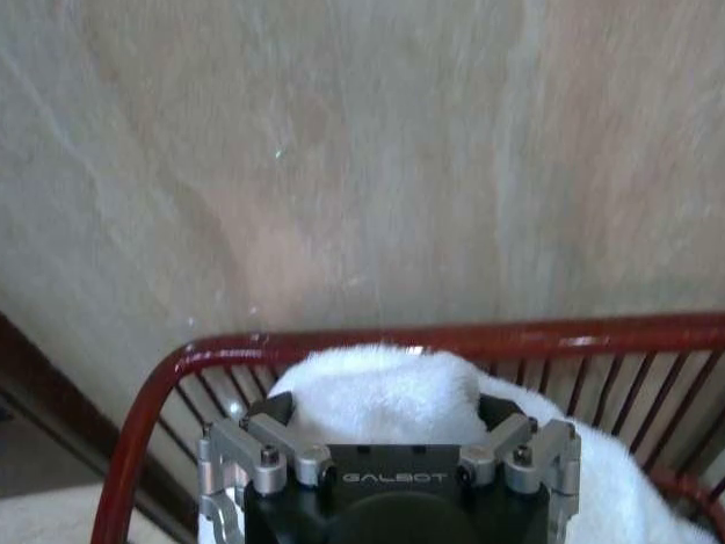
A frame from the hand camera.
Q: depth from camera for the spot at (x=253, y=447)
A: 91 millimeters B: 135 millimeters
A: B
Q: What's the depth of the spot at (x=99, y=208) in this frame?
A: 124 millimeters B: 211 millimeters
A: B
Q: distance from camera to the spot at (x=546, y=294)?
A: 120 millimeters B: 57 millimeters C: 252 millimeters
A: C
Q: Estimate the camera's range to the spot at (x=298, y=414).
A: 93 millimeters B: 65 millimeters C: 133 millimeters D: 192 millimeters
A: D
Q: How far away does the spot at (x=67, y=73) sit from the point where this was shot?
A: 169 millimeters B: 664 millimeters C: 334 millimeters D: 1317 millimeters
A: A
